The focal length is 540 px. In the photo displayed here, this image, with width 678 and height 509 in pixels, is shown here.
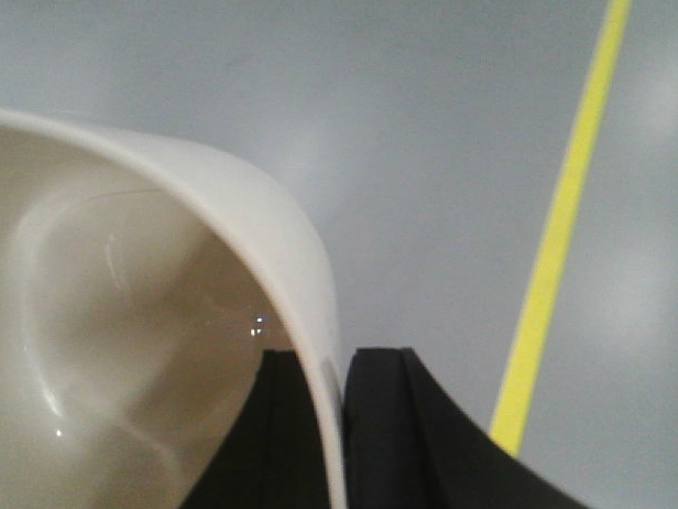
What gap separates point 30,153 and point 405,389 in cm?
11.5

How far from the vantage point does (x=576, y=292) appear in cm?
128.7

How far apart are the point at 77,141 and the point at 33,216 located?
0.232ft

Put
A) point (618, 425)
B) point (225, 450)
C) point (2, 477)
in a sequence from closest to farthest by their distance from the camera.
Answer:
1. point (225, 450)
2. point (2, 477)
3. point (618, 425)

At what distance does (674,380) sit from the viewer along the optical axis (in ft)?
3.943

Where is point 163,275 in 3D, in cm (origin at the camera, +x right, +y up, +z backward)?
(-5.9, -0.7, -18.4)

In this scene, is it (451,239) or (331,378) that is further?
(451,239)

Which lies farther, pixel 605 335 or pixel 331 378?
pixel 605 335

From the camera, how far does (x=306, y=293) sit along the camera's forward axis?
112 millimetres

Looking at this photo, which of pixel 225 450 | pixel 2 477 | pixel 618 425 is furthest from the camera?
pixel 618 425

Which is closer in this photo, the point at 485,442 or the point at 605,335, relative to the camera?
the point at 485,442

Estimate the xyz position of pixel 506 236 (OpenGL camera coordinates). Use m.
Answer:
(0.406, 0.044, -1.321)

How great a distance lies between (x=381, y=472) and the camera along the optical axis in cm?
8.3

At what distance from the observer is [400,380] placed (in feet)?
0.332

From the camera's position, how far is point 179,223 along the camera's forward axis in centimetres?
17.7

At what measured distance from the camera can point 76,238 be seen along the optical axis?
16.9 centimetres

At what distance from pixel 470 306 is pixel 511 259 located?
0.162 meters

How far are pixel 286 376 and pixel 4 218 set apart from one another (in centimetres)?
10.4

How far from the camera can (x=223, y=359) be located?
0.604 ft

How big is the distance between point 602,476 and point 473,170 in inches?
29.16

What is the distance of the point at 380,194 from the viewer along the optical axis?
4.365 feet

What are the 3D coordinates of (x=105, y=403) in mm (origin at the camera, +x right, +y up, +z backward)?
(-76, -49, -180)

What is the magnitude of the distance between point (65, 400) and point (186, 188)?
0.118m
